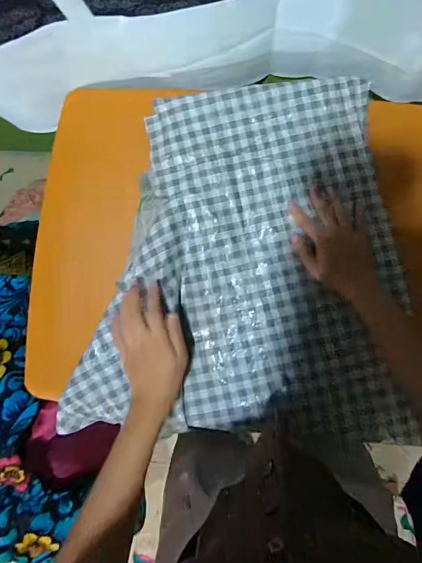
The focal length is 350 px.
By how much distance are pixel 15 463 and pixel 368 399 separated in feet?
1.761

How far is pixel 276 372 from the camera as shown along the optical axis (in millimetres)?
511

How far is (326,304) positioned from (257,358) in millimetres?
123

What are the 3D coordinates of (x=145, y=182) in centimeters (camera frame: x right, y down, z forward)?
(-9.8, -15.1, 51.6)

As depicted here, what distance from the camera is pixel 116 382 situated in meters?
0.533

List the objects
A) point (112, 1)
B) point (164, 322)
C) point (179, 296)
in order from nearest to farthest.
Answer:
1. point (112, 1)
2. point (164, 322)
3. point (179, 296)

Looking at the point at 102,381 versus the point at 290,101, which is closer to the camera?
the point at 290,101

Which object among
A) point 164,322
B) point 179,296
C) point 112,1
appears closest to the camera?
point 112,1

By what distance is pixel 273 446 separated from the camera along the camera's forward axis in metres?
0.518

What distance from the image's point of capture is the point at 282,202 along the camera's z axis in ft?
1.639

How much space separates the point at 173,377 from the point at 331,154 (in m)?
0.374

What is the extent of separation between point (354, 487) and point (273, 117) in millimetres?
520

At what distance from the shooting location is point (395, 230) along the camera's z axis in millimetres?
570

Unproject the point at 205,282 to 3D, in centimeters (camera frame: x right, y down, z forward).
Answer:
(-0.6, -0.2, 51.2)

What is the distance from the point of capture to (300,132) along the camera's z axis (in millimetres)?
485

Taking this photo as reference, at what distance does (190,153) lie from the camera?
1.612ft

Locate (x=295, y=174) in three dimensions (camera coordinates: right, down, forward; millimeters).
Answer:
(127, -159, 493)

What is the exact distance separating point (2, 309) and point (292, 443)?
0.578 metres

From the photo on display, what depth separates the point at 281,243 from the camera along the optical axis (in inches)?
19.86

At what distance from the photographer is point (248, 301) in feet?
1.672

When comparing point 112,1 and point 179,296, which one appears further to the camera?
point 179,296

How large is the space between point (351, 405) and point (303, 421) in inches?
2.72
